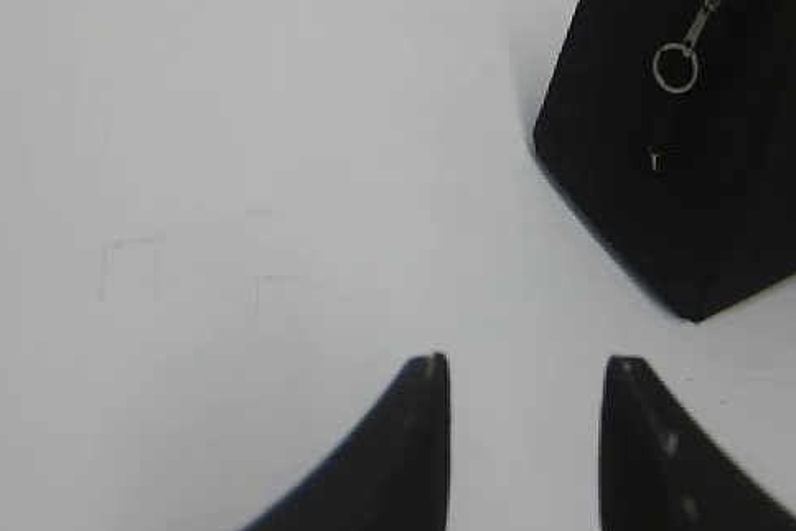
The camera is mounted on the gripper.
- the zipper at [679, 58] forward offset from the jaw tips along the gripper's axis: 25.2 centimeters.
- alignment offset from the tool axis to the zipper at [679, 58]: Right by 6.9 centimeters; up by 0.6 centimeters.
